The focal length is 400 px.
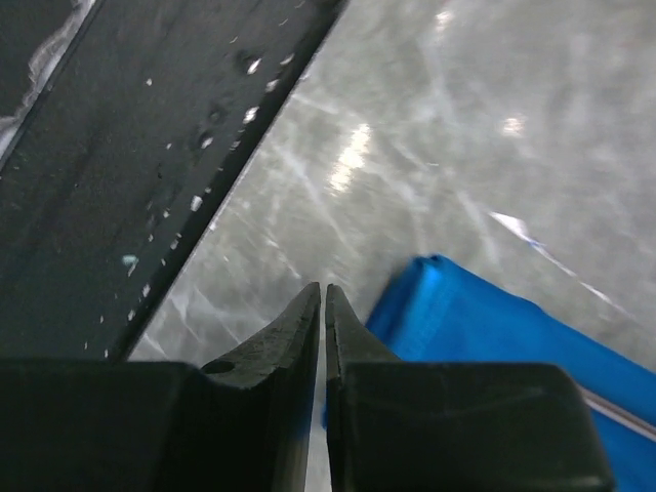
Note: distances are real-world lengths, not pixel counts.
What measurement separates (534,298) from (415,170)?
90mm

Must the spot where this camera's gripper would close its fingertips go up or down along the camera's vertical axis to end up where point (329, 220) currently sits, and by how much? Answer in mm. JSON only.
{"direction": "up", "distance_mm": 28}

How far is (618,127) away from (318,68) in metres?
0.148

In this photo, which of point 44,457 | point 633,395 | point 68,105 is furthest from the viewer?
point 633,395

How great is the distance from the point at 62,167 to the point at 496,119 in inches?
6.71

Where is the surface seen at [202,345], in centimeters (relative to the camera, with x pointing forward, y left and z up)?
(16.1, 5.3, -4.1)

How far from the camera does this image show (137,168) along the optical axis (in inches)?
5.61

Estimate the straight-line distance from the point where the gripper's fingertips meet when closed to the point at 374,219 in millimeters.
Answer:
41

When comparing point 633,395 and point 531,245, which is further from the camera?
point 633,395

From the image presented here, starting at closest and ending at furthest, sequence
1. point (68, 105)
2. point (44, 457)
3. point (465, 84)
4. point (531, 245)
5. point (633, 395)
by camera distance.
point (44, 457) < point (68, 105) < point (465, 84) < point (531, 245) < point (633, 395)

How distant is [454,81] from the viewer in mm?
167

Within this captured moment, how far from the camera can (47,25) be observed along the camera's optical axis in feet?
0.415

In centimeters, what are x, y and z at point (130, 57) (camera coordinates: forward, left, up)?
(13.5, 6.9, 6.3)

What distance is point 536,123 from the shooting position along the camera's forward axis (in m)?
0.180

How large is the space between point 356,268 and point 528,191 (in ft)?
0.291

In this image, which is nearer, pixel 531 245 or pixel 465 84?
pixel 465 84

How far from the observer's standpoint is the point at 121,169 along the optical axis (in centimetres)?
14.1

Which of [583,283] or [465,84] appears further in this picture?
[583,283]

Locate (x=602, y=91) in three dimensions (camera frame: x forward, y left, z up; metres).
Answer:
(0.186, -0.124, 0.071)

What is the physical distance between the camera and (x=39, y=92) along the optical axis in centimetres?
13.0

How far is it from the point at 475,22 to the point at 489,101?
0.033m

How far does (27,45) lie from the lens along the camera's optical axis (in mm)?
126

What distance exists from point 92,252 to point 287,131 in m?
0.084

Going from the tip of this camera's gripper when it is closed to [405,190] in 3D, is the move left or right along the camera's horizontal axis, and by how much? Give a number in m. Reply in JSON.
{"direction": "right", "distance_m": 0.035}

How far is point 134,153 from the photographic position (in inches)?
5.56

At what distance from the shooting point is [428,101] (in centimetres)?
16.6

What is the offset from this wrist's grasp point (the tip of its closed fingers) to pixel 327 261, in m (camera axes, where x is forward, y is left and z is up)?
(0.018, -0.002, 0.011)
